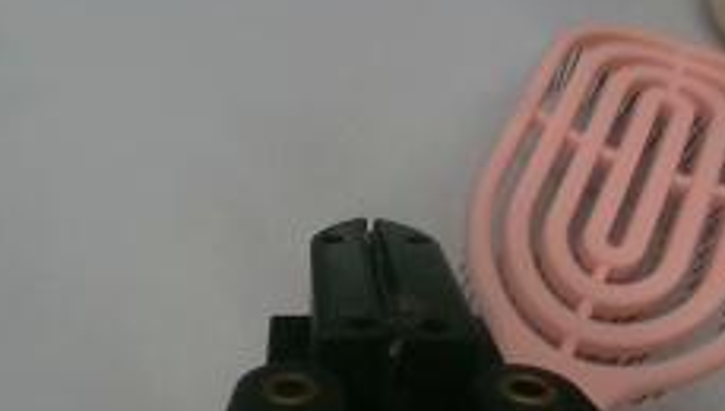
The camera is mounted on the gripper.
- Please compute the straight-line distance between pixel (x=156, y=20) and pixel (x=679, y=216). [centimeters]
= 19.6
- Tell me how far into the scene pixel (x=321, y=222) sits, measured from the camera. [centimeters]
= 21.2
- Can you measure pixel (x=147, y=17) to pixel (x=533, y=137)? [centimeters]
= 15.4
- Which is the more faraway one, pixel (x=571, y=263) or pixel (x=533, y=137)?
= pixel (x=533, y=137)
- I want to know how far pixel (x=679, y=216) is from the camera. [centimeters]
= 17.3
- Of the two, pixel (x=156, y=355) and pixel (x=156, y=20), which one is farther back?
= pixel (x=156, y=20)
